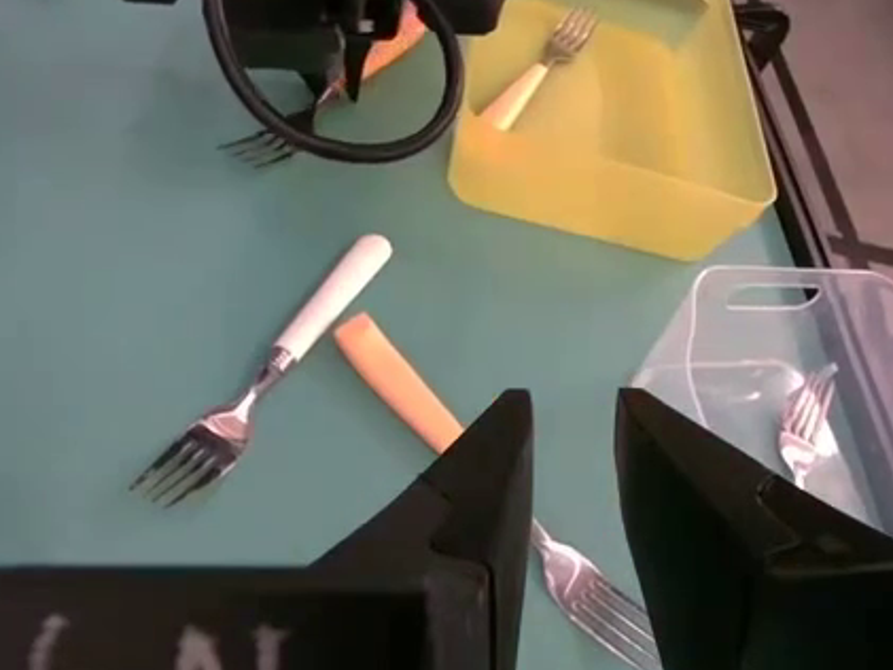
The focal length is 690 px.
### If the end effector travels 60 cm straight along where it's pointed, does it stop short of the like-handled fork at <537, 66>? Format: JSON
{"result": false}

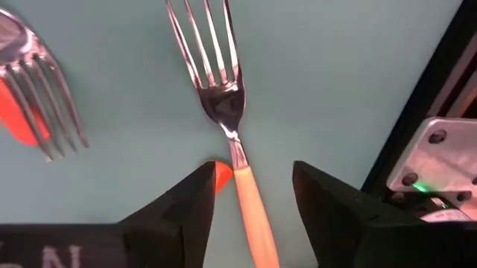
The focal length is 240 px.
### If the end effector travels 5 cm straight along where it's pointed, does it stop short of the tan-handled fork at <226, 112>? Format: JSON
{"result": false}

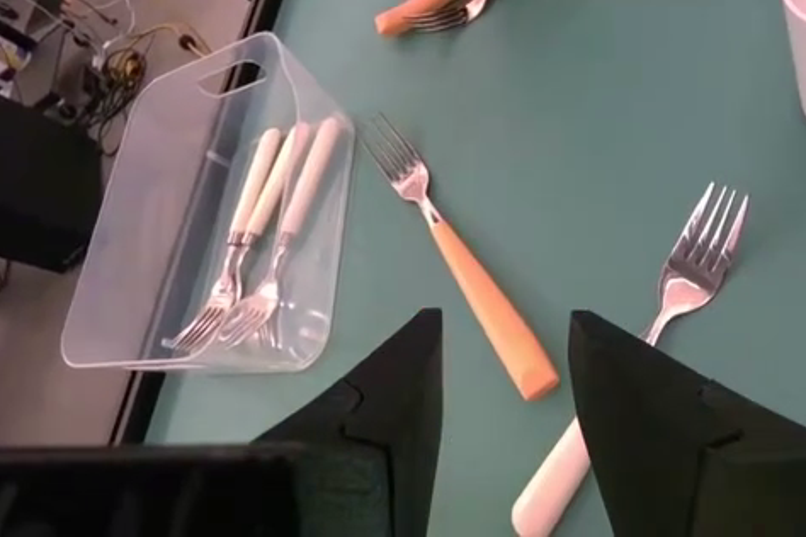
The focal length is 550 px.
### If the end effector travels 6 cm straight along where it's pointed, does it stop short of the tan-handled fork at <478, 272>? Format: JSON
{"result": true}

